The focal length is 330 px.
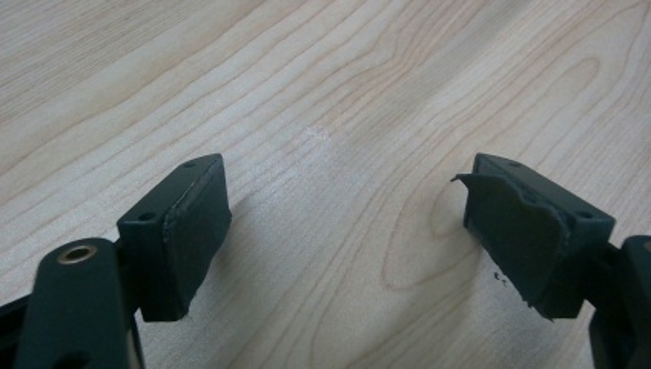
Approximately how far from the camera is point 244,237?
103 mm

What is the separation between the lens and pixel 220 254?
101 mm

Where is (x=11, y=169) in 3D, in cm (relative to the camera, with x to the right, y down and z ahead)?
(-10.6, -0.5, 11.2)

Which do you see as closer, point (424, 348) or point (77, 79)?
point (424, 348)

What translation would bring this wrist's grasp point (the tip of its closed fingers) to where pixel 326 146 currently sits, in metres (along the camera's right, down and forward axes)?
(-0.010, -0.015, 0.005)

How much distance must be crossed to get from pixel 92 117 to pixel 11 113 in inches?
1.19

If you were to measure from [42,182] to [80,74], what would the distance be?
4.6cm

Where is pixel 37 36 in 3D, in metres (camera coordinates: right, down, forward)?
(-0.119, -0.061, 0.137)

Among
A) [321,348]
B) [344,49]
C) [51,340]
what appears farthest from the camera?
[344,49]

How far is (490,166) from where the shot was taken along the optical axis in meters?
0.087

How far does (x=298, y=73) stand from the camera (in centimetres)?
13.0

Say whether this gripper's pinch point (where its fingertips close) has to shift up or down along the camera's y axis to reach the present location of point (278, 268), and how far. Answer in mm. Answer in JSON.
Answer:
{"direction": "down", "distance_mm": 23}

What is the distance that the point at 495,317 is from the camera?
3.71 inches

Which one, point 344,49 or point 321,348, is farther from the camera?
point 344,49

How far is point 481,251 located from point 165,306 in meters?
0.088

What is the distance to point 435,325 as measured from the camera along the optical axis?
0.306 ft

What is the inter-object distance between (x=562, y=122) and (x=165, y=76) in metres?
0.151

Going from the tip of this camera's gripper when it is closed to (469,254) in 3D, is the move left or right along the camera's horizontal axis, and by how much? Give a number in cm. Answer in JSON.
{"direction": "right", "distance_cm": 3.4}

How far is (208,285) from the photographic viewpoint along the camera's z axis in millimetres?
97

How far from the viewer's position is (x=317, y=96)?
125 millimetres

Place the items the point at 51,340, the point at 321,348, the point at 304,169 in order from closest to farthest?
the point at 51,340
the point at 321,348
the point at 304,169

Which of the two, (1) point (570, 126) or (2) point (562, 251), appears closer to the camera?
(2) point (562, 251)

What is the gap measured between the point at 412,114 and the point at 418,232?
45mm

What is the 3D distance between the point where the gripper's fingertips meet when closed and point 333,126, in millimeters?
25

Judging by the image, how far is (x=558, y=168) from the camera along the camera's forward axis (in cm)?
11.4

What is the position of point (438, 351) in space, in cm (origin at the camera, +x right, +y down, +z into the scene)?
(3.1, 4.5, 9.0)

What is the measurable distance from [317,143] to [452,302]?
66 mm
